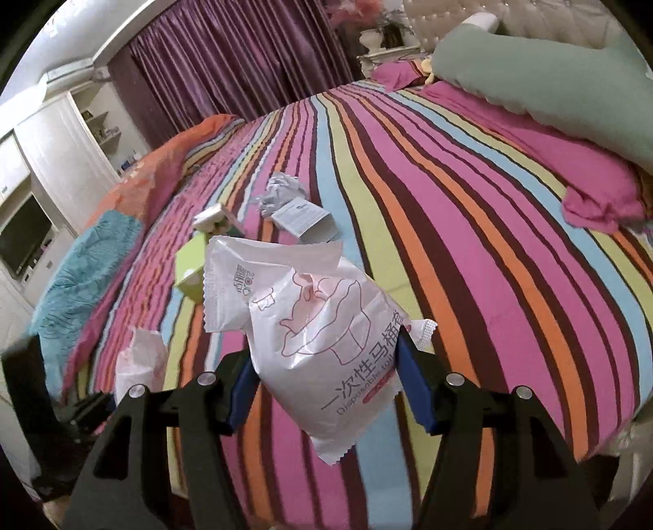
In camera coordinates, point [507, 299] has a depth of seven inches.
The picture puts point [454, 202] at a depth of ten inches.
Between point [367, 122] and point [433, 224], the one more in the foreground is point [433, 224].
Seen from the camera, of point [445, 271] and point [380, 210] the further one is point [380, 210].
The camera sees point [307, 294] at a depth of four inches.
